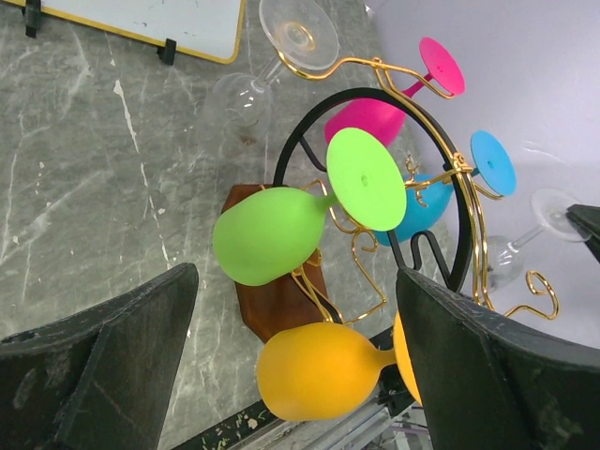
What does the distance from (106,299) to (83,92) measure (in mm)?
243

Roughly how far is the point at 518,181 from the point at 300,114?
447 mm

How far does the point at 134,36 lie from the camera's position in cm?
45.7

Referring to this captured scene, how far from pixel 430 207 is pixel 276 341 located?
0.793 feet

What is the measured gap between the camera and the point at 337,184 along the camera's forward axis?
0.751 ft

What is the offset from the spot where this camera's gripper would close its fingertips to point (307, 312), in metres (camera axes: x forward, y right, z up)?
(0.352, 0.010, -0.097)

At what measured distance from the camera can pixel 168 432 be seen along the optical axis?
380 millimetres

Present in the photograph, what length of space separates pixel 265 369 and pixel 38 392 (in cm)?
27.5

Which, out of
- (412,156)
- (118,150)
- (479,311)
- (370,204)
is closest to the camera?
(479,311)

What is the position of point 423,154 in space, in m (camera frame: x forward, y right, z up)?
(0.850, 0.289, 0.170)

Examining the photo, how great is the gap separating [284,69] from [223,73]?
126 millimetres

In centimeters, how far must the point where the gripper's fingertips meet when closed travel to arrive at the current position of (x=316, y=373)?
16.0

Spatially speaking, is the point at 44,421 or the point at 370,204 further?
the point at 370,204

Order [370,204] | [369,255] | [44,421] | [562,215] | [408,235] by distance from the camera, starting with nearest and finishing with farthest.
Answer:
[44,421], [370,204], [562,215], [408,235], [369,255]

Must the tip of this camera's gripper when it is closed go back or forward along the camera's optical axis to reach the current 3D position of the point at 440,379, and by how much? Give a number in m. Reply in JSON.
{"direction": "back", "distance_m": 0.054}

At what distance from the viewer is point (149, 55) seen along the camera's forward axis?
48.9cm

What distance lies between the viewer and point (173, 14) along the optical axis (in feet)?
1.55

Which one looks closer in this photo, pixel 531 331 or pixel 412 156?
pixel 531 331

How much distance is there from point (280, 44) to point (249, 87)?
0.253 feet

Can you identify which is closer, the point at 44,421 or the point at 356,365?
the point at 44,421

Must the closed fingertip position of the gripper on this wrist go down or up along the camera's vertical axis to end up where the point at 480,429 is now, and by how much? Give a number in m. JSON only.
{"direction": "down", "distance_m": 0.023}

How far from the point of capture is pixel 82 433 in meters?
0.07

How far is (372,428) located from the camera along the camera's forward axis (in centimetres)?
52.9

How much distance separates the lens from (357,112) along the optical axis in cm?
46.7

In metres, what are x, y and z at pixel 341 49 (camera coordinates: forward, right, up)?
(0.748, 0.088, 0.365)

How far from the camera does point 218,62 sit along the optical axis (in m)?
0.53

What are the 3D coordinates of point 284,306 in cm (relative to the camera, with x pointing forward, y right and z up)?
(48.4, -1.9, -10.4)
